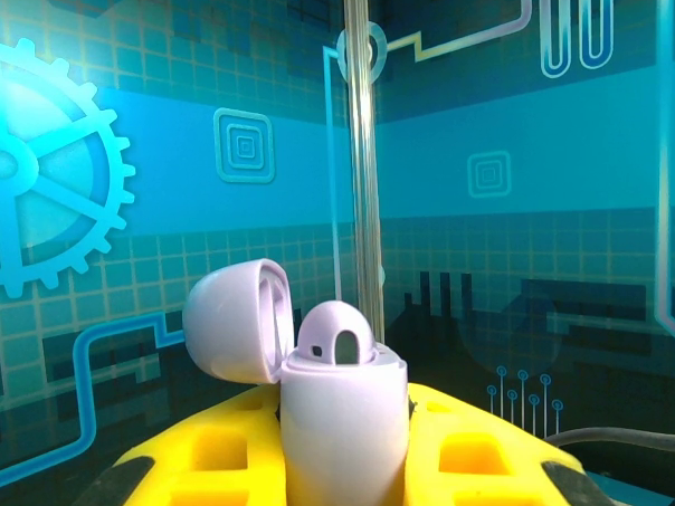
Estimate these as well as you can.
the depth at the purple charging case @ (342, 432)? 61 mm
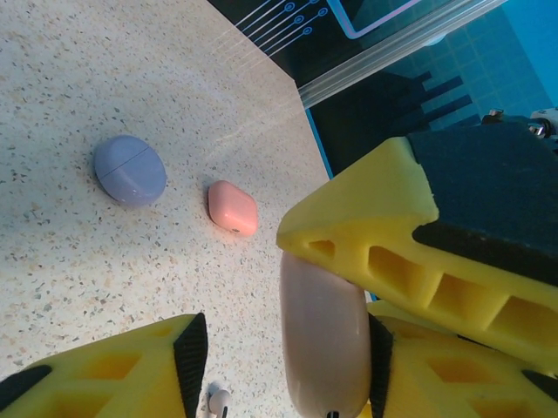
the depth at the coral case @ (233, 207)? 303 mm
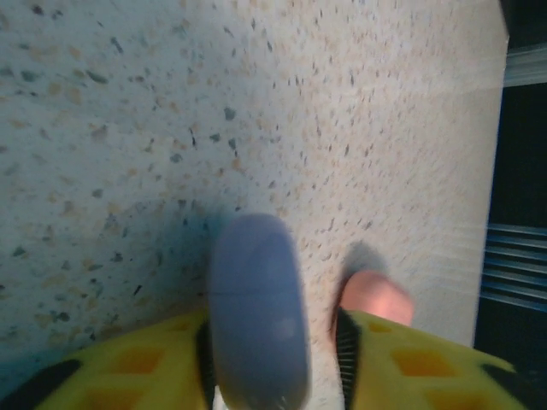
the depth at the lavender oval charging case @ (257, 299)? 78 mm
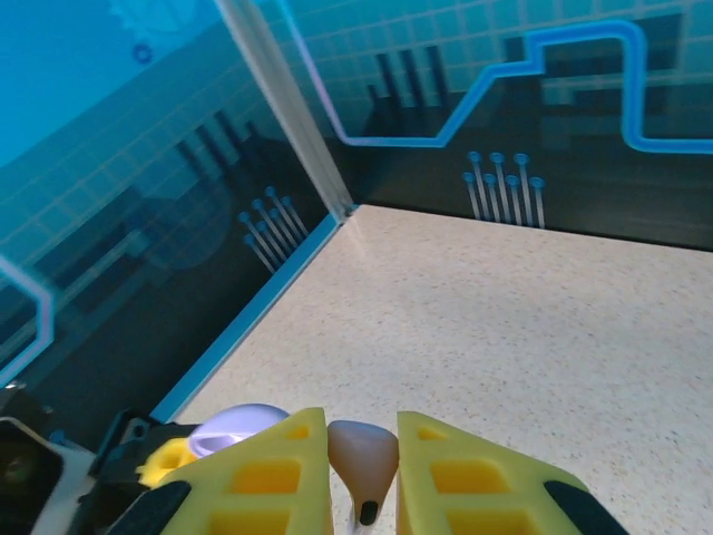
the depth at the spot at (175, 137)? 682 mm
